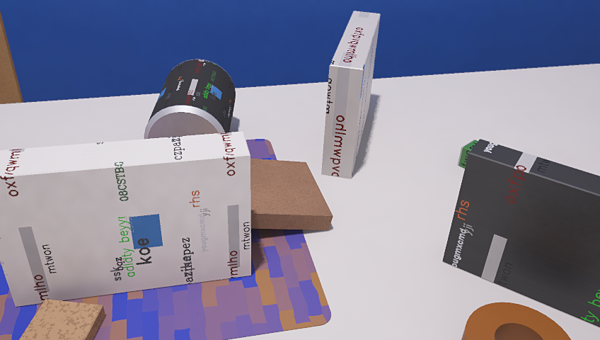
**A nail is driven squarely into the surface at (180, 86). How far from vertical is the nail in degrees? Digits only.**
14

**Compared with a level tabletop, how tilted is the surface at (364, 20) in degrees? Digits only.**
0

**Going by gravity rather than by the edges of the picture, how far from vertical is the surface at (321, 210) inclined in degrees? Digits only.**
79

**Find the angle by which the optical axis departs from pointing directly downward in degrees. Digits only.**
56

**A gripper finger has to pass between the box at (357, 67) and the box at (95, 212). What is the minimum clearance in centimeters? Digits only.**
12.7

